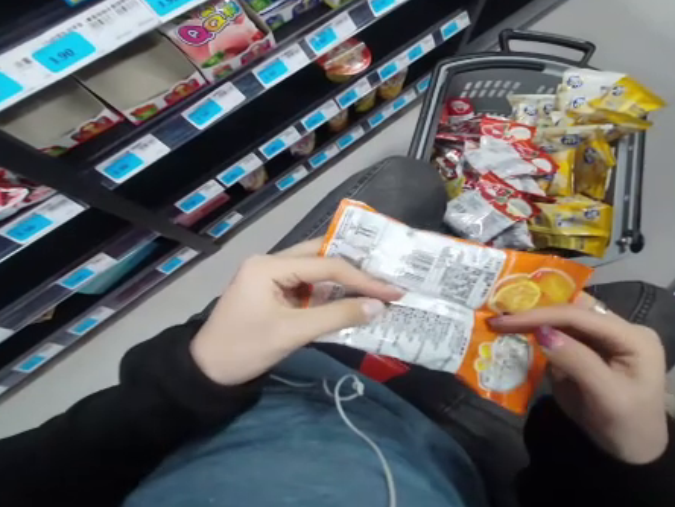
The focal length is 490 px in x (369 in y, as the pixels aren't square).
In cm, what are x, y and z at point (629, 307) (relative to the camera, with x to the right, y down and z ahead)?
(32.0, 7.6, 54.1)

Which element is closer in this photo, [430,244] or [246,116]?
[430,244]

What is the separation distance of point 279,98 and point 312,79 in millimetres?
76

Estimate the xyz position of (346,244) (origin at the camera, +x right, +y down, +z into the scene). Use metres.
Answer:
(0.006, -0.007, 0.275)

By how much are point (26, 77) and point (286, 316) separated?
325mm

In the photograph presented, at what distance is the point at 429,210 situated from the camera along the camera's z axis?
0.571 m

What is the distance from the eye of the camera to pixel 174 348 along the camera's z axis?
0.859 ft

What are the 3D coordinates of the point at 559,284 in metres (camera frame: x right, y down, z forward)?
(0.120, 0.021, 0.266)

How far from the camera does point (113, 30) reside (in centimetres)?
36.2

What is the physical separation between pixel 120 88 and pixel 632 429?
628mm

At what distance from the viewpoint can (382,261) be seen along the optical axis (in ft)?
0.868

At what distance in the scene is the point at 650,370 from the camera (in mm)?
245

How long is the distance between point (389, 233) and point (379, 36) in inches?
26.13

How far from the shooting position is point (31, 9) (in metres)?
0.331

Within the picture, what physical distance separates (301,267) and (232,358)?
6.2 centimetres

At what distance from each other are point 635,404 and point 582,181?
0.657 meters

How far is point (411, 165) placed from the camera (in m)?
0.562

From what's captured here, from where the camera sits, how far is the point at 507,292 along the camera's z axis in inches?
10.35

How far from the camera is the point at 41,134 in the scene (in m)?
0.569
